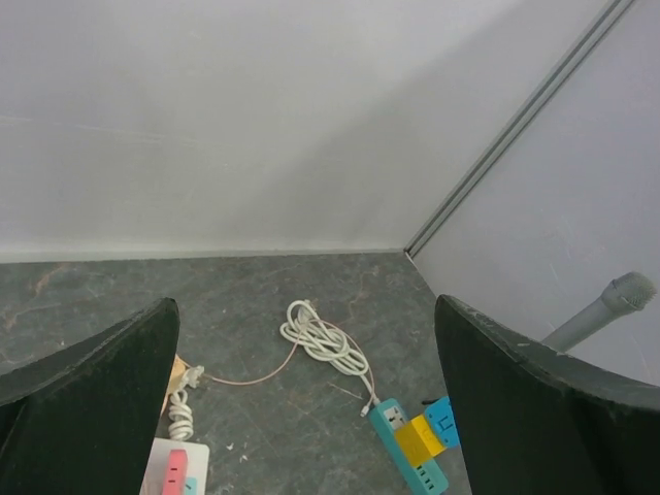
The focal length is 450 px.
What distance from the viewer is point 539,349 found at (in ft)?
0.327

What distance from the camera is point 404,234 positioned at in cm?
113.9

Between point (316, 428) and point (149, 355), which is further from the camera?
point (316, 428)

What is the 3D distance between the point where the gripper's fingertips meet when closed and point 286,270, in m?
0.768

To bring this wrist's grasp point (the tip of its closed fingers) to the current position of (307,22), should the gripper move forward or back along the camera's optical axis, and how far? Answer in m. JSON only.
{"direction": "forward", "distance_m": 0.460}

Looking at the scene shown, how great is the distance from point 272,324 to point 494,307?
20.28 inches

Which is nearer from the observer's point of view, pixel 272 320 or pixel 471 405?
pixel 471 405

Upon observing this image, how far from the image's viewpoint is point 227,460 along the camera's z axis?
60.6 cm

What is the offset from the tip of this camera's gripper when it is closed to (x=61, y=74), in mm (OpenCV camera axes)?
(-316, -227, 371)

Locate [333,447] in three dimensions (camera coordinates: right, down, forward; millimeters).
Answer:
(5, 311, 693)

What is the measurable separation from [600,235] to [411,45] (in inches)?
19.33

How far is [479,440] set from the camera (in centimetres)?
11.2

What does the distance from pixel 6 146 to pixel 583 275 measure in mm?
967

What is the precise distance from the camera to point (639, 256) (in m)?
0.788

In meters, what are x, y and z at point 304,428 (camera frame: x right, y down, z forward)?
(-0.040, 0.282, 0.692)

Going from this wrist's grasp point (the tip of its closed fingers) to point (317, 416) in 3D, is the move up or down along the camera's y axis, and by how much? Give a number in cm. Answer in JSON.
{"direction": "down", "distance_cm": 25.3}

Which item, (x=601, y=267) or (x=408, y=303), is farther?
(x=408, y=303)

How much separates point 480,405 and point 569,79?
3.118ft

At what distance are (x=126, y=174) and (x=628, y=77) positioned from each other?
863 millimetres

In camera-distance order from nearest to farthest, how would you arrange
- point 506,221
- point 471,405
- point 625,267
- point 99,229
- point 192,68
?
1. point 471,405
2. point 192,68
3. point 99,229
4. point 625,267
5. point 506,221

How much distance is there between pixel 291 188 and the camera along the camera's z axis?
2.751ft

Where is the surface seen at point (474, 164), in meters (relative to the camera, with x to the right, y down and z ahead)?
(0.327, -0.188, 1.026)

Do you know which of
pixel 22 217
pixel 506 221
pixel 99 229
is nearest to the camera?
pixel 22 217

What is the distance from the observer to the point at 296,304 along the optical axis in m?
0.813

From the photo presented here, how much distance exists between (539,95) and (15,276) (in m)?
1.000

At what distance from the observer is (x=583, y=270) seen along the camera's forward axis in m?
0.864

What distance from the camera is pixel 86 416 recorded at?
83mm
